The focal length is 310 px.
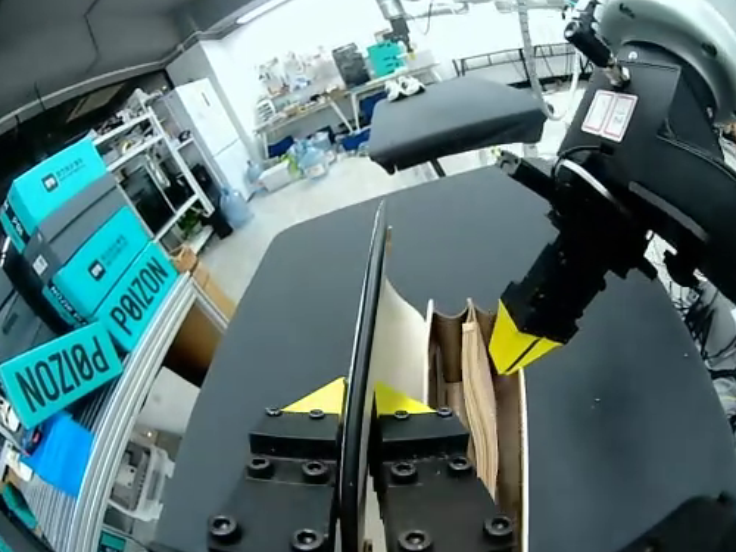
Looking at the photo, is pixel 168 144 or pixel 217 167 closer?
pixel 168 144

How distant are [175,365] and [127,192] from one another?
2.432 m

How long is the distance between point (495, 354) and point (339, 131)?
4.761m

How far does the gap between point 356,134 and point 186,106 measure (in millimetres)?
2358

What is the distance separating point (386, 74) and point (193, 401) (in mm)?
4541

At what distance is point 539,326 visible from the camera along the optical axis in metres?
0.145

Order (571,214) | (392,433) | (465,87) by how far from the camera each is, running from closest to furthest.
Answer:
(392,433) → (571,214) → (465,87)

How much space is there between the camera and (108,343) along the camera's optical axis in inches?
22.42

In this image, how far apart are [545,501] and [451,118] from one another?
1.173 m

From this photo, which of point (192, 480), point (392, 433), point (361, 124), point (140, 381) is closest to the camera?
point (392, 433)

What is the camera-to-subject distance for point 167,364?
997 mm

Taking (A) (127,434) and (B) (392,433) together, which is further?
(A) (127,434)

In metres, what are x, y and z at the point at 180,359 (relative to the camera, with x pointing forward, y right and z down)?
(1.023, -0.726, 0.329)

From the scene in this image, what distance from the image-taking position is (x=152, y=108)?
2.839m

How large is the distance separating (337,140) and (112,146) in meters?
3.000

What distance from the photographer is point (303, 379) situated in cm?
39.5

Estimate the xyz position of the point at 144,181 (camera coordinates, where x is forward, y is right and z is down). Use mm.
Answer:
(2573, -2353, -996)

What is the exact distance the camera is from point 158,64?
322.5 centimetres

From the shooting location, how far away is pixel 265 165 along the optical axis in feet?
14.195

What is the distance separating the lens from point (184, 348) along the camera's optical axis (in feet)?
3.311

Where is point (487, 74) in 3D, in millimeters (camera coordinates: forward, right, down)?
(3785, 1861, -3068)

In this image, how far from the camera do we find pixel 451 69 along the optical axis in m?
3.783

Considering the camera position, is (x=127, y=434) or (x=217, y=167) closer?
(x=127, y=434)
